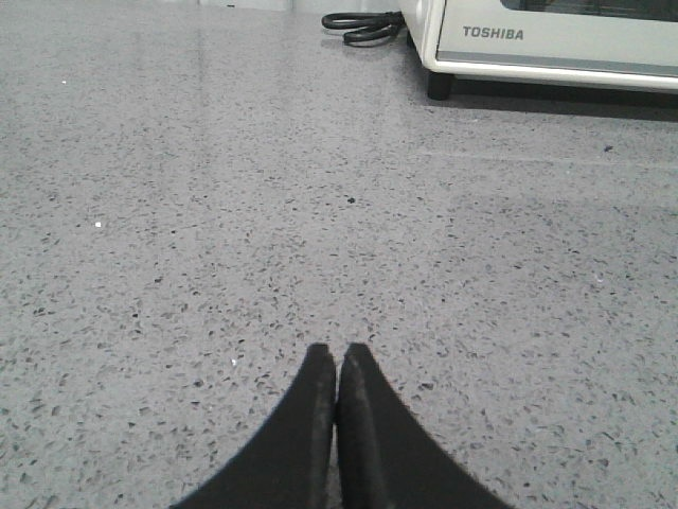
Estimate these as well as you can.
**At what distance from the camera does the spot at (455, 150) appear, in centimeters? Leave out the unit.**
32.0

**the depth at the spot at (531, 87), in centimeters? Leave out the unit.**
38.8

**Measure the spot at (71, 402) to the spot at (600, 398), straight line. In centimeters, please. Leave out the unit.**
16.5

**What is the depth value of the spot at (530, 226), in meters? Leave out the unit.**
0.254

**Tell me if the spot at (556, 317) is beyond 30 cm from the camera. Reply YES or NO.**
NO

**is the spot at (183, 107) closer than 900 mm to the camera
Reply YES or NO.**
YES

